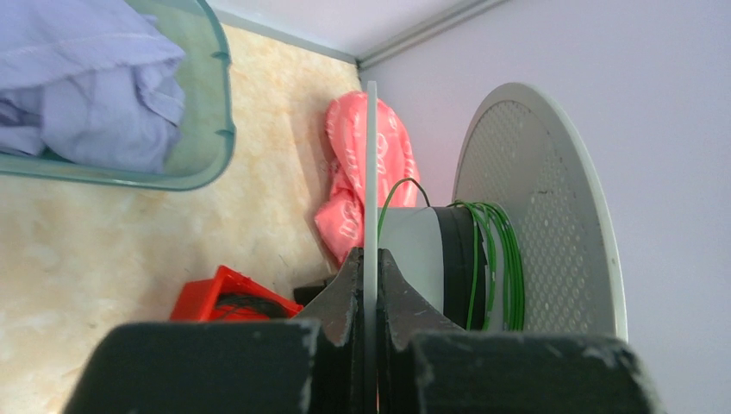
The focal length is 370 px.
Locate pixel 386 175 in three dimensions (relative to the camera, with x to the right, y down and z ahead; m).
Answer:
(0.025, -0.053, 0.633)

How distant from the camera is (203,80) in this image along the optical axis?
0.439m

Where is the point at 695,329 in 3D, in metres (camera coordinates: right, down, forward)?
(0.607, 0.230, 0.690)

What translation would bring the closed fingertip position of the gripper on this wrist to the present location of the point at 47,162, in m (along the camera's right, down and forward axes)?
(-0.244, -0.053, 0.128)

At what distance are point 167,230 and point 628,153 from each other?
2.571 ft

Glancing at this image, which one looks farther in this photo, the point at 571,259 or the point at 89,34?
the point at 89,34

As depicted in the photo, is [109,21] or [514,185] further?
[109,21]

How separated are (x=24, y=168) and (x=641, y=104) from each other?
0.867 m

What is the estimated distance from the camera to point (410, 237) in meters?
0.160

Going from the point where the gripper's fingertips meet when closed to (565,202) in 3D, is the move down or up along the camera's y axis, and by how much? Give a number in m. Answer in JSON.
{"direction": "up", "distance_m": 0.021}

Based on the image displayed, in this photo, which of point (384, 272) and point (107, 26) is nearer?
point (384, 272)

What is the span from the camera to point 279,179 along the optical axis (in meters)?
0.592

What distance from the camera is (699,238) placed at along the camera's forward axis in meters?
0.665

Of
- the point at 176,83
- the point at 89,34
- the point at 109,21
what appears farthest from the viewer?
the point at 176,83

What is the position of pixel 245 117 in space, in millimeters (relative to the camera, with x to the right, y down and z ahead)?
(-190, -134, 558)

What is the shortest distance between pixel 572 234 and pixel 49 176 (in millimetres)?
343

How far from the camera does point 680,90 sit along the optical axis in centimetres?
64.4

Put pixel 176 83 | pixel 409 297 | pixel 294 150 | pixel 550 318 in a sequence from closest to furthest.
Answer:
pixel 409 297
pixel 550 318
pixel 176 83
pixel 294 150

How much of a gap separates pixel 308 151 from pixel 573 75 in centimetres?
53.7

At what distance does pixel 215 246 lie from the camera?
0.471 meters

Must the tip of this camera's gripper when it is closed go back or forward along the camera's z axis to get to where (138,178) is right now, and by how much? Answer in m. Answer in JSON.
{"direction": "forward", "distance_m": 0.179}

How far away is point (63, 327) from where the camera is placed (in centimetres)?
32.9

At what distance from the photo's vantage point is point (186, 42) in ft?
1.439

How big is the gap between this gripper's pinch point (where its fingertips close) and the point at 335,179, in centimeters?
51.2

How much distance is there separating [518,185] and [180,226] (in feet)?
1.342

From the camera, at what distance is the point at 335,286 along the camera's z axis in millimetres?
100

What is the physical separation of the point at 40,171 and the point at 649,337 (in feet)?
3.161
